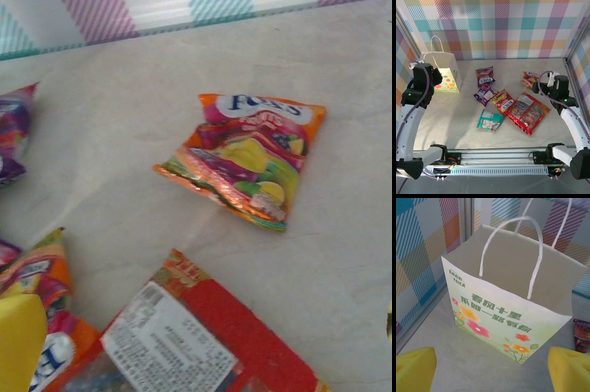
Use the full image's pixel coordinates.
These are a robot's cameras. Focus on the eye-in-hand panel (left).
State the lateral offset of the large red packet seen at x=186, y=339 with respect to the gripper tips. (Unit: cm)
Close to 1.8 cm to the left.
how much up/down does the arm need to go, in the gripper's own frame, to face the large red packet seen at x=186, y=339 straight on
(Unit: cm)
A correction of 14.0 cm down.
to reach the small red-yellow packet seen at x=245, y=160 do the jaws go right? Yes or no?
yes
In this picture, how far from the camera is the small red-yellow packet seen at x=245, y=160? (Unit: cm)
Roughly 30.1 cm.
